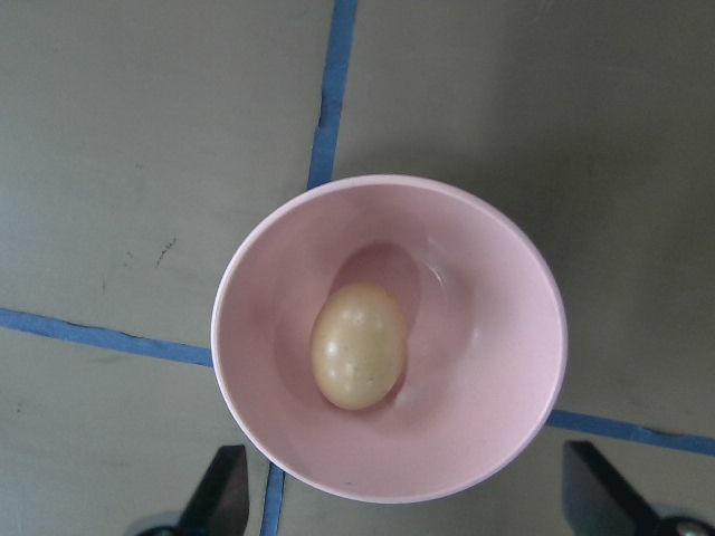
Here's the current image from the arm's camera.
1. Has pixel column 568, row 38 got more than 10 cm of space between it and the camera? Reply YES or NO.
YES
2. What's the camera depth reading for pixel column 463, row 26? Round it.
22 cm
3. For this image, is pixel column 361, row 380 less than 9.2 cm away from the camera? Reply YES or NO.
NO
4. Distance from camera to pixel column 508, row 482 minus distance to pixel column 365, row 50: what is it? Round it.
5 cm
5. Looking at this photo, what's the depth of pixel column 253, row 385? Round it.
22 cm
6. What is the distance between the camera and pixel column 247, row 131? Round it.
23 cm
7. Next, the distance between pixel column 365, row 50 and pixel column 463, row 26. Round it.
4 cm
